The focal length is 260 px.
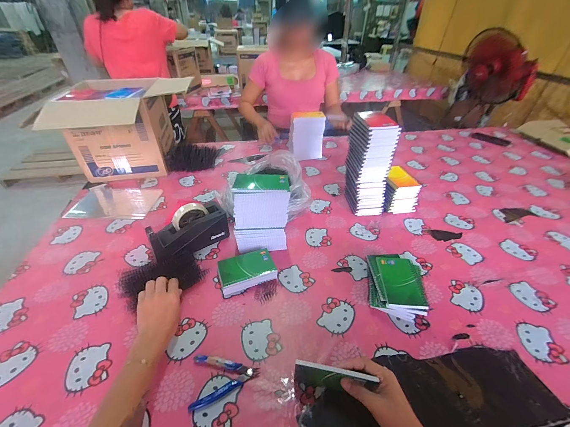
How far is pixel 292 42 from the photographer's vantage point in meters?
1.173

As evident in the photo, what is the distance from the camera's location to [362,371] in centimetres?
41.0

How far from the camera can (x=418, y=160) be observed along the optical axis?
1.222 metres

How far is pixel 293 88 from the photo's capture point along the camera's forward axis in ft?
4.167

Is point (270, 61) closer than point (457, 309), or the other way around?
point (457, 309)

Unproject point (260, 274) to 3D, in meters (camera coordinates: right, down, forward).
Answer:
(-0.058, 0.146, 0.612)

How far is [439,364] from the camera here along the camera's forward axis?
1.623 ft

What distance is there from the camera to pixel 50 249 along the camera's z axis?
2.340 ft

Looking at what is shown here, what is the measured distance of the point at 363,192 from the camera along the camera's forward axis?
31.70 inches

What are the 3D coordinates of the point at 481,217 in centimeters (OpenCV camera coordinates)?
(66.9, 1.2, 87.5)

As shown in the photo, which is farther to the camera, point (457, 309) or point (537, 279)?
point (537, 279)

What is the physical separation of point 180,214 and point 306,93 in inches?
37.01

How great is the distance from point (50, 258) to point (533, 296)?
1.235 metres

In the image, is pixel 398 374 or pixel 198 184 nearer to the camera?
pixel 398 374

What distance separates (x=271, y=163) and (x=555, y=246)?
3.078ft

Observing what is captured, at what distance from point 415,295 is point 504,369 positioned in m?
0.196

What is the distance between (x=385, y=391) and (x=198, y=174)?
0.946m

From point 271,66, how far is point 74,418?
134.9 cm

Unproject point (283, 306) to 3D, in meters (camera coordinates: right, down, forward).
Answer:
(-0.002, 0.212, 0.582)

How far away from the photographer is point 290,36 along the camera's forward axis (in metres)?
1.162

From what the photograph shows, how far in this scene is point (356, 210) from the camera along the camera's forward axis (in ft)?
2.791

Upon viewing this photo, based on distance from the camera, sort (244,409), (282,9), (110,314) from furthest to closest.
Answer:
(282,9) → (110,314) → (244,409)

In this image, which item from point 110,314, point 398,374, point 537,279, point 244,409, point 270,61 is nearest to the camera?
point 244,409
